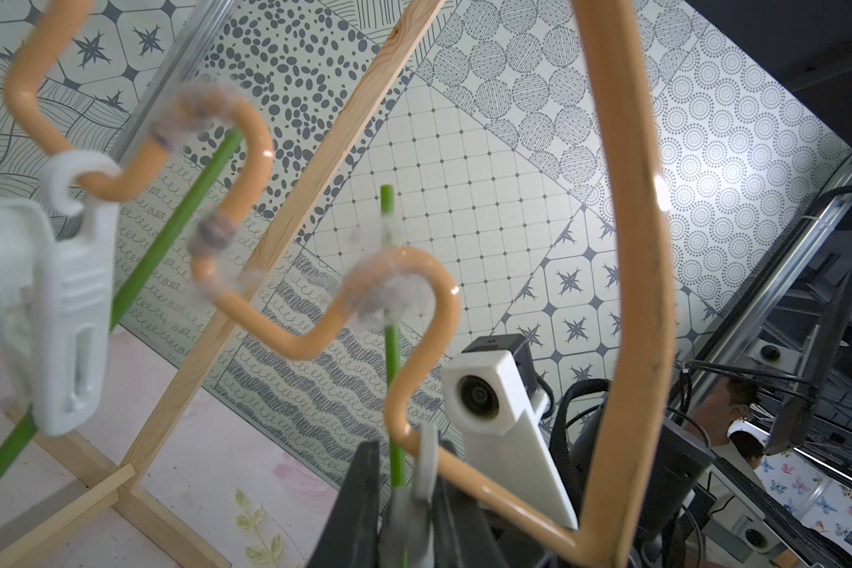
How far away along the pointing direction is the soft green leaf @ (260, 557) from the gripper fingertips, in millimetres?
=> Roughly 153 millimetres ahead of the tips.
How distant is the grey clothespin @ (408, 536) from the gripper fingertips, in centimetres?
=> Distance is 2.9 centimetres.
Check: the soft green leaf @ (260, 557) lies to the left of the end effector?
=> Yes.
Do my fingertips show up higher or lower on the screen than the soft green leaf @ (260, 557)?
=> The fingertips are higher in the image.
